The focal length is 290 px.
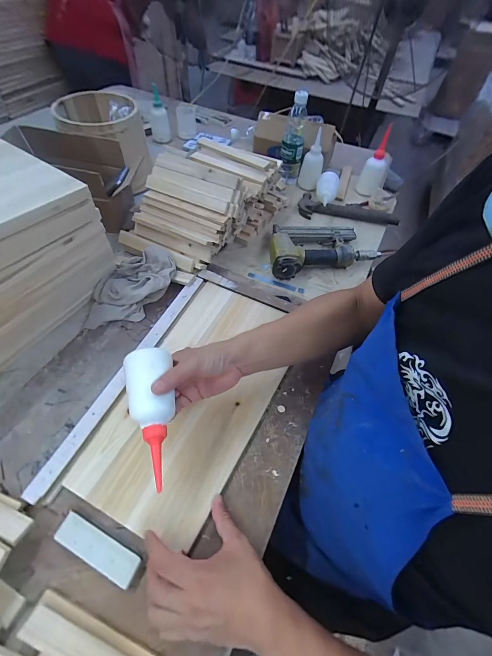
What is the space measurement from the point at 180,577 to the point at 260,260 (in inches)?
23.44

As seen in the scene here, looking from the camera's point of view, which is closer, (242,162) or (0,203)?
(0,203)

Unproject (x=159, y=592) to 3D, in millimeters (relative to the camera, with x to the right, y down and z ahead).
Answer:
(-92, 280, 312)

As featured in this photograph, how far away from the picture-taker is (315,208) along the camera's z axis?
81.9cm

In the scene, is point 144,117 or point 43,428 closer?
point 43,428

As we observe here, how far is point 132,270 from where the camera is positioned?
1.996ft

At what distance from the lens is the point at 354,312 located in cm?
46.3

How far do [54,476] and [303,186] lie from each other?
3.027 feet

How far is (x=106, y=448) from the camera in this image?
43.1cm

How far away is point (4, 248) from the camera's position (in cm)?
41.9

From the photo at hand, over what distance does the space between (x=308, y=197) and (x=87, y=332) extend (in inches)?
27.16

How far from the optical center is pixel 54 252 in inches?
19.42

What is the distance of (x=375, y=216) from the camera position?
82.3 cm

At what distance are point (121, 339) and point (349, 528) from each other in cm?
46.5

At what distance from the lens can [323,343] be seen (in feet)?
1.497

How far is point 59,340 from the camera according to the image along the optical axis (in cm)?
56.4

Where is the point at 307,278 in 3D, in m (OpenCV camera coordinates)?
(0.143, -0.116, 0.688)

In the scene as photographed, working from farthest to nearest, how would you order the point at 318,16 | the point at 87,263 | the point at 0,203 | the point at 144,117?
the point at 318,16 > the point at 144,117 > the point at 87,263 > the point at 0,203

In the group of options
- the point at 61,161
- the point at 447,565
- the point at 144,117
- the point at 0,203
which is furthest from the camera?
the point at 144,117

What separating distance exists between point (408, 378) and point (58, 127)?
87.8 centimetres

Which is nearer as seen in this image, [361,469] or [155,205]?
[361,469]

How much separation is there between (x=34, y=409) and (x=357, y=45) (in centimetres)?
214.7

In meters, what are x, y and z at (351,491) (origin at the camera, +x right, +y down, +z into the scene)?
(0.117, 0.180, 0.325)
